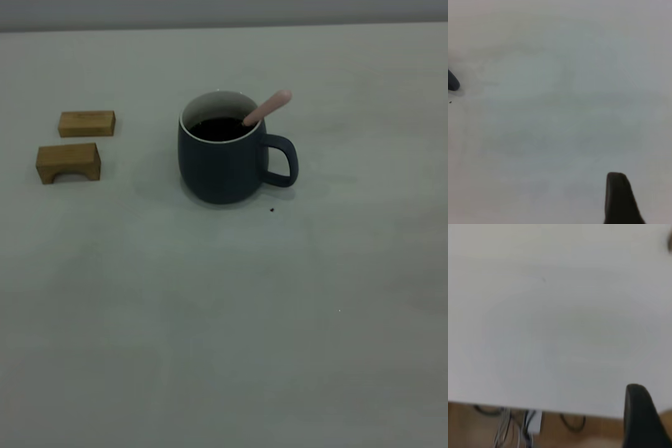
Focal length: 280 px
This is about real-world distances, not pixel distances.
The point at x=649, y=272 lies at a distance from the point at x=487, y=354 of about 12.8 inches.
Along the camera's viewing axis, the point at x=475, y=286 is 21.2 inches out.
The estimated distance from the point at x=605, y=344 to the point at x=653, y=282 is 5.9 inches.
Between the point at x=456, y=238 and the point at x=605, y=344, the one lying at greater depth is the point at x=456, y=238.
